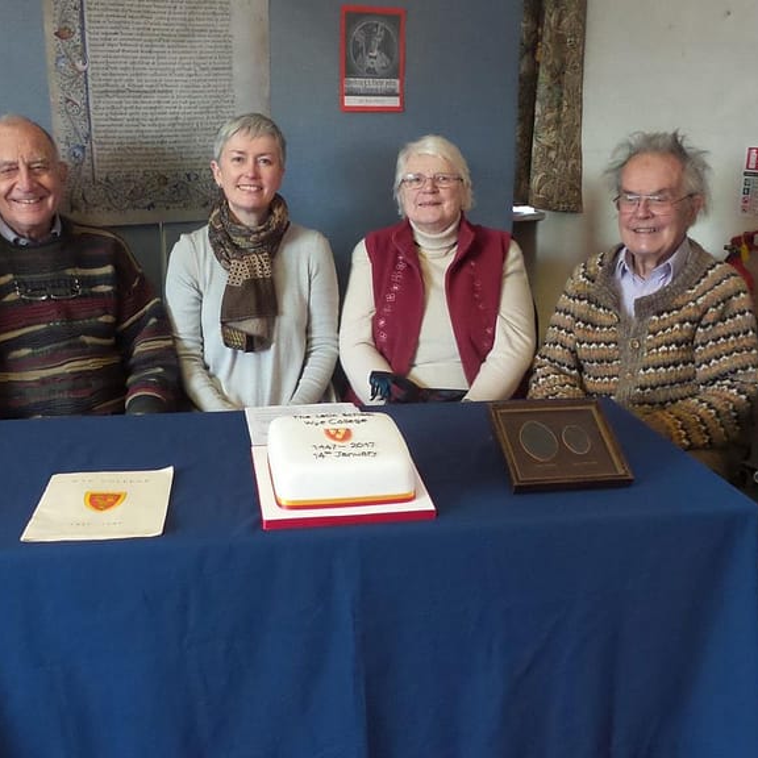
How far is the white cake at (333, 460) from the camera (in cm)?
123.7
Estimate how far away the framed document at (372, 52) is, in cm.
261.3
